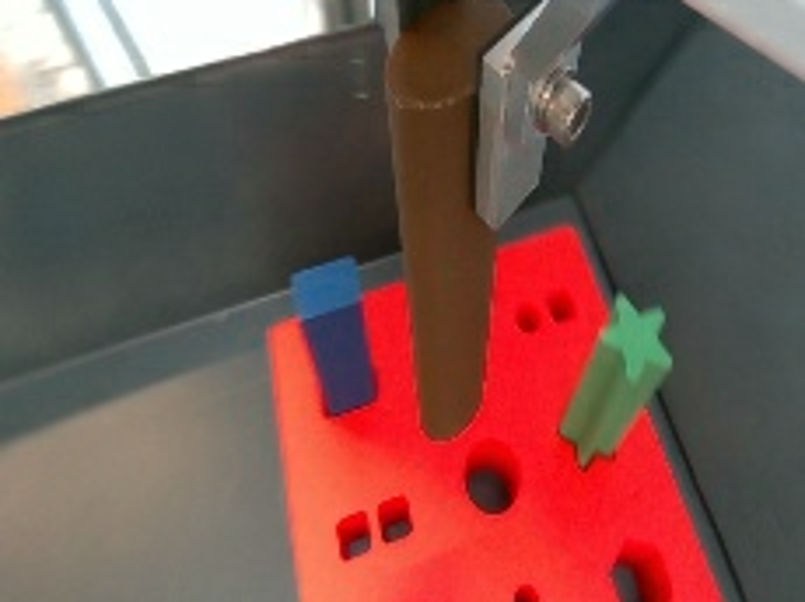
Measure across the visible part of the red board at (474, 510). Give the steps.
Actual size ≈ 22.6 cm
Edge pixels: (299, 569), (658, 450)
Apparent size = √((658 - 299)² + (569 - 450)²) = 378 px
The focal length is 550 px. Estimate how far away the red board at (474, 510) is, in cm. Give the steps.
Depth = focal length · actual size / apparent size = 550 · 22.6 / 378 = 32.9 cm
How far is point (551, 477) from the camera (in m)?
0.338
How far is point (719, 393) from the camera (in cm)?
38.0
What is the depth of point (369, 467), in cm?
33.8
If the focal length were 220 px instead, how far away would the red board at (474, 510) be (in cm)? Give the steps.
Depth = focal length · actual size / apparent size = 220 · 22.6 / 378 = 13.2 cm
